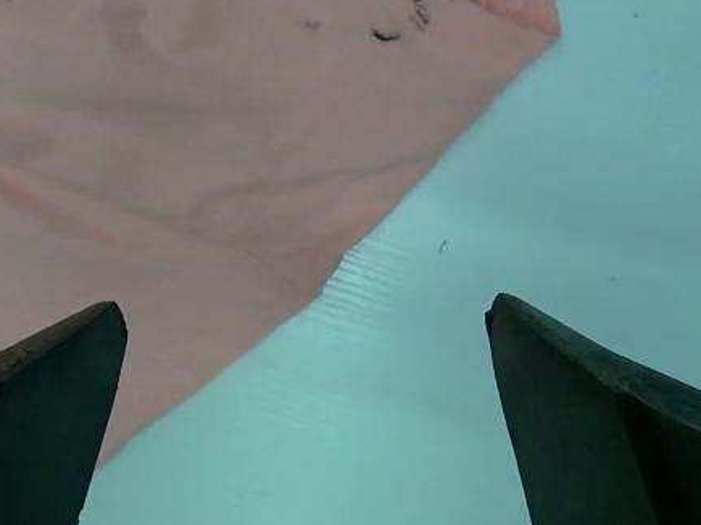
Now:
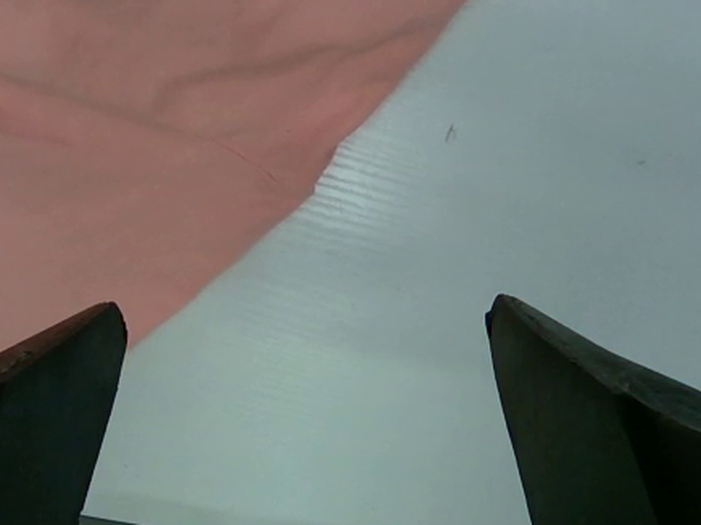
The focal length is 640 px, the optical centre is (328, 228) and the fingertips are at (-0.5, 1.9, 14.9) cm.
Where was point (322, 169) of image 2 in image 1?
[330, 272]
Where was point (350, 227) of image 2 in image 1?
[352, 325]
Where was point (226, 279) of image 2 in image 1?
[238, 367]
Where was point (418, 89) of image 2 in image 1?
[415, 208]
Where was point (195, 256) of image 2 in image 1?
[213, 344]
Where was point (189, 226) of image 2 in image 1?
[210, 317]
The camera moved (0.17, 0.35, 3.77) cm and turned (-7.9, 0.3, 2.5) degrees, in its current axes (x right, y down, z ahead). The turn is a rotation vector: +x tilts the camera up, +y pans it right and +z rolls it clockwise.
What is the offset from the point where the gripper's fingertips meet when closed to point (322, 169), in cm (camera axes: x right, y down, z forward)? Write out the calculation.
Match in image 1: (330, 272)
Lens distortion: small
Corrected for the turn = (330, 272) rotated by (7.9, -0.3, -2.5) degrees = (327, 184)
Parallax in y = 184 - 169 = 15 px
Pixels from centre = 184 - 228 = -44 px
Depth = (focal length * move down - pixels from centre * move ahead) / parallax = (640 * 0.35 - (-44) * 3.77) / 15 = (224 - (-165.88)) / 15 = 389.88 / 15 = 26.0 cm
Right of the camera = (x - centre x) * depth / focal length = (322 - 328) * 26.0 / 640 = -0.2 cm
Down from the camera = (y - centre y) * depth / focal length = (169 - 228) * 26.0 / 640 = -2.4 cm
Offset = (right, down, depth) - fingertips = (-0.2, -2.4, 26.0) - (-0.5, 1.9, 14.9) = (0.3, -4.3, 11.1) cm
If I closed now, would that point be between the fingertips? no
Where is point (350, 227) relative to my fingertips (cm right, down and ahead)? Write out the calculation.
Match in image 1: (352, 325)
Lens distortion: small
Corrected for the turn = (352, 325) rotated by (7.9, -0.3, -2.5) degrees = (351, 235)
Parallax in y = 235 - 227 = 8 px, too small to triangulate
Depth by eye ~ 26.8 cm
Right of the camera = (x - centre x) * depth / focal length = (350 - 328) * 26.8 / 640 = 0.9 cm
Down from the camera = (y - centre y) * depth / focal length = (227 - 228) * 26.8 / 640 = 0.0 cm
Offset = (right, down, depth) - fingertips = (0.9, 0.0, 26.8) - (-0.5, 1.9, 14.9) = (1.4, -1.9, 11.9) cm
If I closed now, would that point be between the fingertips? no
